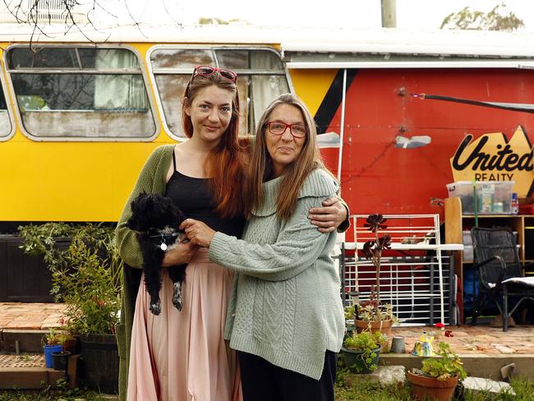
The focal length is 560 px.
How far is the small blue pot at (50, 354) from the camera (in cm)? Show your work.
Edge pixels: (51, 344), (51, 367)
Actual span: about 18.6 cm
Span in pixels = 367 - 344 = 23 px
Distance from the camera = focal length * actual span / span in pixels = 560 * 18.6 / 23 = 452.9 cm
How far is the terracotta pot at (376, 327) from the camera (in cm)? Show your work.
Edge pixels: (354, 325), (392, 325)
Actual span: about 34.3 cm
Span in pixels = 392 - 354 = 38 px
Distance from the camera = focal length * actual span / span in pixels = 560 * 34.3 / 38 = 505.5 cm
